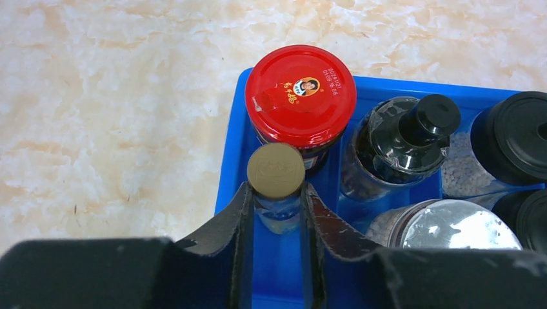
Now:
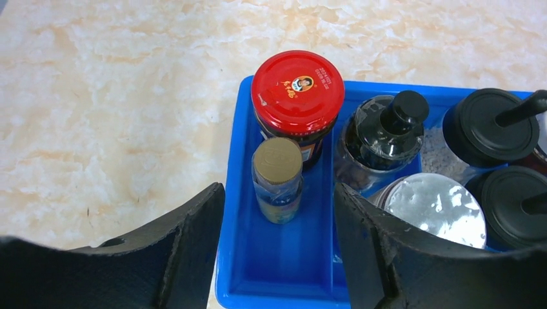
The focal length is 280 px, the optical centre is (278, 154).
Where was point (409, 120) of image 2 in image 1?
[434, 131]
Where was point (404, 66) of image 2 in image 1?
[425, 59]
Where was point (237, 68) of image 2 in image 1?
[240, 57]
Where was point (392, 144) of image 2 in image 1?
[411, 155]
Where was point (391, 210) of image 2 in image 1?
[408, 244]
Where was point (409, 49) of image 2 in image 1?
[432, 41]
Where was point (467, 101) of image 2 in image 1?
[504, 106]
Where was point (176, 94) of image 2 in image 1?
[172, 85]
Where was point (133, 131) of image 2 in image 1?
[125, 124]
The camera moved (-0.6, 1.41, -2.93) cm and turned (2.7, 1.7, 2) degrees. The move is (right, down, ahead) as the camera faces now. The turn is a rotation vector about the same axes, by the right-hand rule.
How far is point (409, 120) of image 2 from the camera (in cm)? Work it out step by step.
In image 1: (434, 131)
Lens distortion: small
With the camera's turn undone = (434, 131) rotated by (-2.7, -1.7, -2) degrees = (422, 139)
Parallax in y = 139 − 120 = 19 px
Pixels from centre = 139 − 154 = -15 px
Depth = (focal length × move down − pixels from centre × move ahead) / parallax = (280 × 1.41 − (-15) × (-2.93)) / 19 = (394.8 − 43.95) / 19 = 350.85 / 19 = 18.5 cm
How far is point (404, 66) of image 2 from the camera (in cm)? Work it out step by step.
In image 1: (425, 59)
Lens distortion: small
With the camera's turn undone = (425, 59) rotated by (-2.7, -1.7, -2) degrees = (409, 70)
Parallax in x = 409 − 404 = 5 px, too small to triangulate
Depth ≈ 36.6 cm
